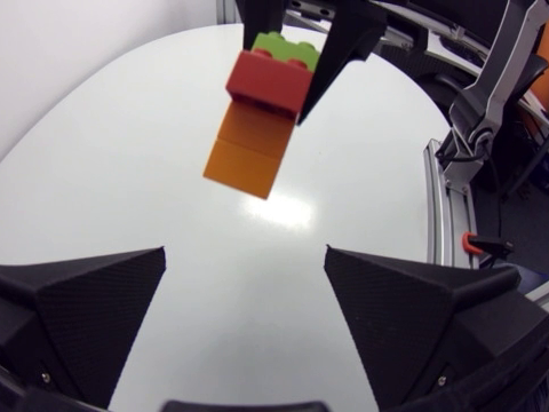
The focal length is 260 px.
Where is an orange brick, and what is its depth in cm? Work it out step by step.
Position in the image: (244, 169)
Endpoints: (209, 156), (274, 180)
Size in the image = √((274 − 209)² + (180 − 156)²) = 69 px
True size ≈ 3.1 cm
Distance = focal length × true size / size in the image = 260 × 3.1 / 69 = 11.7 cm
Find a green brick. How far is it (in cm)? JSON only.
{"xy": [286, 50], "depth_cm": 11.0}
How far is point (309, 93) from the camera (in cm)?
13.2
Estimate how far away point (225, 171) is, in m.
0.116
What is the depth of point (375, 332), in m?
0.065
